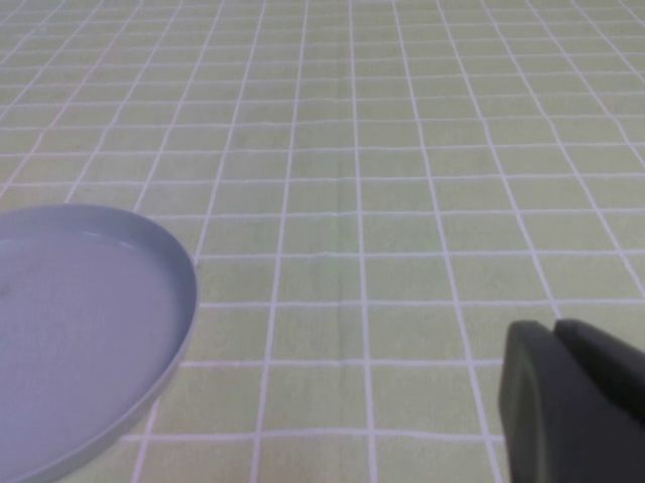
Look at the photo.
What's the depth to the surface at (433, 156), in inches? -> The depth is 17.0 inches.
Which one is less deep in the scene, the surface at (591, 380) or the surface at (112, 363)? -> The surface at (591, 380), it seems.
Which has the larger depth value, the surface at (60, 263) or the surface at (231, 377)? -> That's the surface at (60, 263).
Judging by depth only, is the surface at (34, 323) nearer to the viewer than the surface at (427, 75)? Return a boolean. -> True
